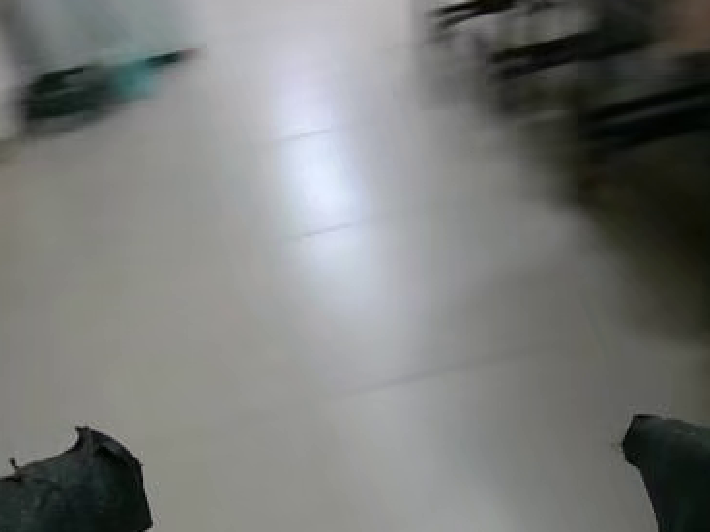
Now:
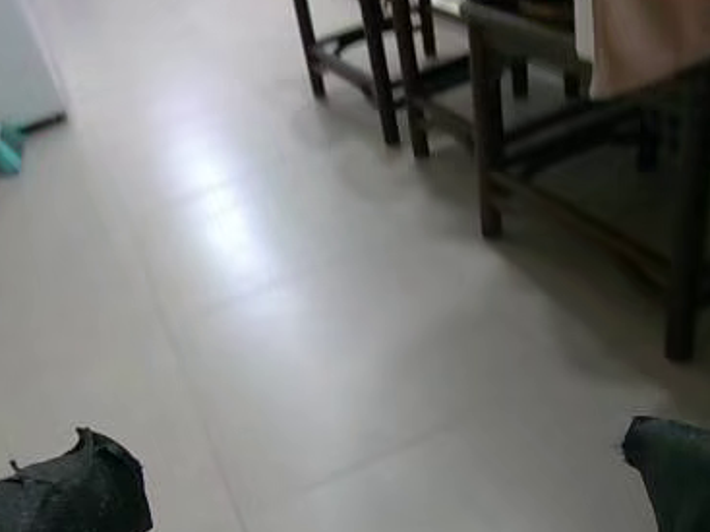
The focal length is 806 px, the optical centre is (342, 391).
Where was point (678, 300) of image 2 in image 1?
out of view
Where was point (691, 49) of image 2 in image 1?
out of view
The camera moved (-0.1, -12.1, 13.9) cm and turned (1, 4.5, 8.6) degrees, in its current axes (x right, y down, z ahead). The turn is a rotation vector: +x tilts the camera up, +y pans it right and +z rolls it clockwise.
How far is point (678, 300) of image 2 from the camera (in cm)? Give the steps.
Match in image 1: out of view, so can't triangulate
Depth ≈ 115.5 cm
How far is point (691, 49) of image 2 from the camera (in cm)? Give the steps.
Match in image 1: out of view, so can't triangulate
Depth ≈ 76.6 cm
